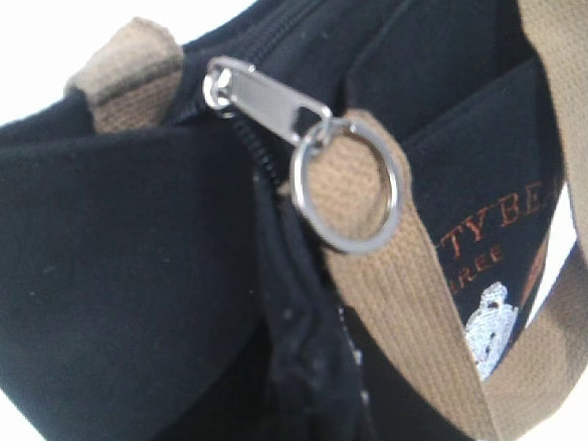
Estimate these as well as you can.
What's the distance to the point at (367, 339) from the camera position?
Close to 3.9 inches.
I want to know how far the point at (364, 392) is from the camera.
About 3.2 inches.
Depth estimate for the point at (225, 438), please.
I'd say 2.7 inches.
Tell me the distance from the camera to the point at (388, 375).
It's 3.4 inches away.
